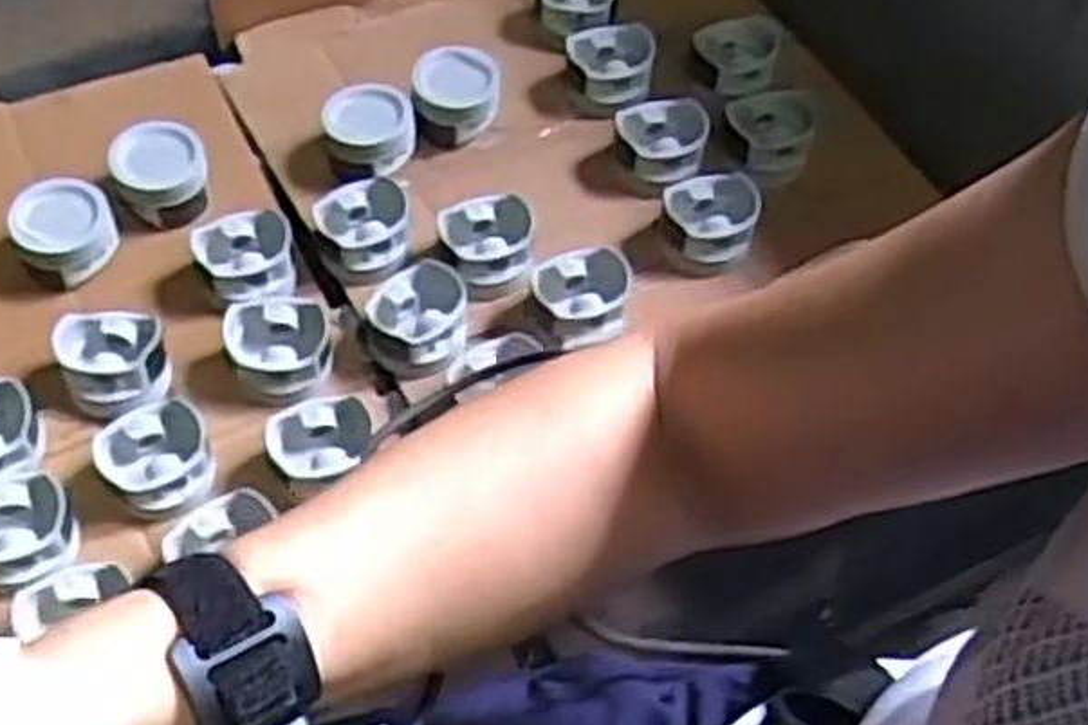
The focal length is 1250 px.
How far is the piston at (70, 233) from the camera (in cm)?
98.4
